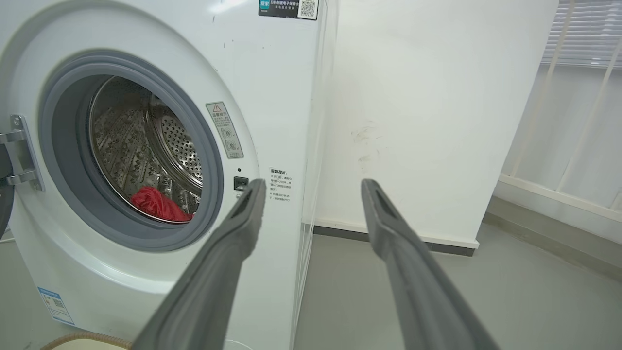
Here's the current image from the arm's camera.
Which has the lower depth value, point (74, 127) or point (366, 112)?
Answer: point (74, 127)
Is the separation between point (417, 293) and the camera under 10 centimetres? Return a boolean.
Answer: true
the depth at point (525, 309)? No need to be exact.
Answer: 76 centimetres
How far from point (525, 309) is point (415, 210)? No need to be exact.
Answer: 47 centimetres
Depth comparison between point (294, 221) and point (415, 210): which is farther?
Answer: point (415, 210)
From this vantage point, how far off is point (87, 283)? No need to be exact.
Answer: 48 centimetres
